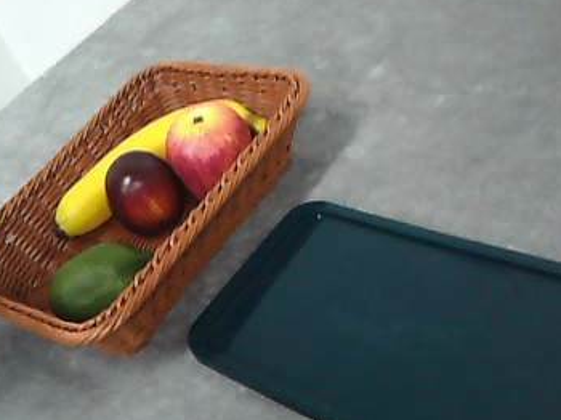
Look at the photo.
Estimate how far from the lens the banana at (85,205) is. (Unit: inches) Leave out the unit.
23.1

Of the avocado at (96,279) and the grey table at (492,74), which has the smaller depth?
avocado

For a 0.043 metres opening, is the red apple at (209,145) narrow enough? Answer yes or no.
No.

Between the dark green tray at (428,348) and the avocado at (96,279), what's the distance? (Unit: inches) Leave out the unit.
9.1

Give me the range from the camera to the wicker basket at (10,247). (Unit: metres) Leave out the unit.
0.594

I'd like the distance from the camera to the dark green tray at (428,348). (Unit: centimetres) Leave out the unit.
44.6

